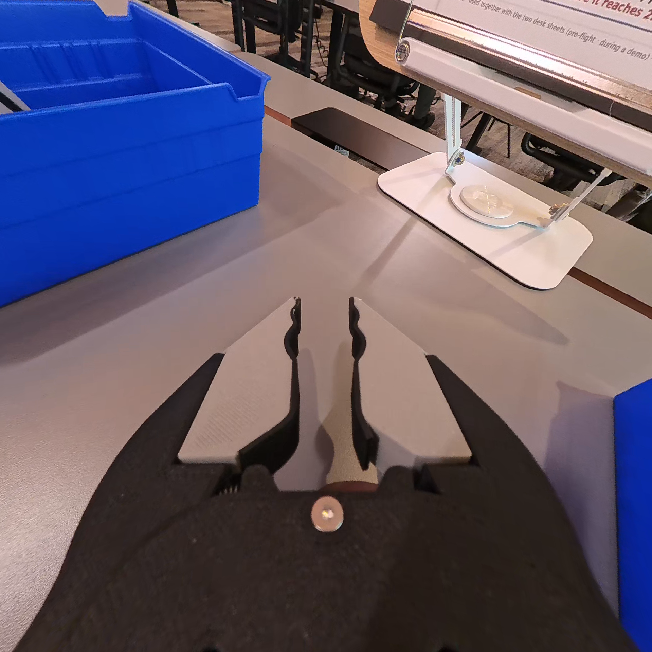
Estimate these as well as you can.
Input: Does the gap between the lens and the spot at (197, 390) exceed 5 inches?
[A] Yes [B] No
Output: [B]
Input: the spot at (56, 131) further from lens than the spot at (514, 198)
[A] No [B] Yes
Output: [A]
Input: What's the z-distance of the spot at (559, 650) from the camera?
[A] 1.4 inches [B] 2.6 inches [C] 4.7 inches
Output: [A]
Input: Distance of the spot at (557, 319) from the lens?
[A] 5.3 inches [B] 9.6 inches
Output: [B]
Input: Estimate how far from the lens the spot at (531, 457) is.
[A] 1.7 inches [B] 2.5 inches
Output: [B]
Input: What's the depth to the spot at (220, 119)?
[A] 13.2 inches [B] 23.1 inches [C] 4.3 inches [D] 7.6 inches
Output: [D]
